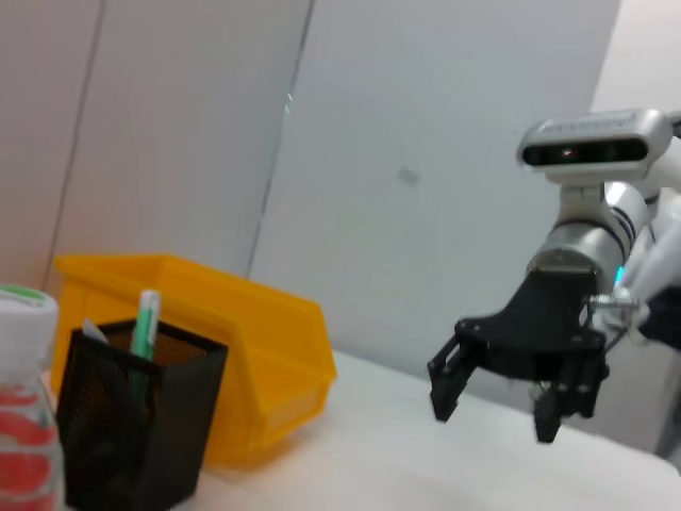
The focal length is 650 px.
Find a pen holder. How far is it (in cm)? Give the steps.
Pixel: (133, 425)
Endpoints: (58, 399), (210, 429)
Apparent size = √((210 − 58)² + (429 − 399)²) = 155 px
Actual size ≈ 9.6 cm
Depth = focal length × actual size ÷ apparent size = 650 × 9.6 ÷ 155 = 40.3 cm
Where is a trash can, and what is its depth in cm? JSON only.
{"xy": [245, 362], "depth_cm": 46.2}
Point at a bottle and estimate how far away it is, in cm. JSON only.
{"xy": [27, 416], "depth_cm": 21.0}
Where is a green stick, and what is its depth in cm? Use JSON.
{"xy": [145, 330], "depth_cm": 44.3}
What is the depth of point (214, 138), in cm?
75.8
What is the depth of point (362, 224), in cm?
90.0
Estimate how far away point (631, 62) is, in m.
2.011
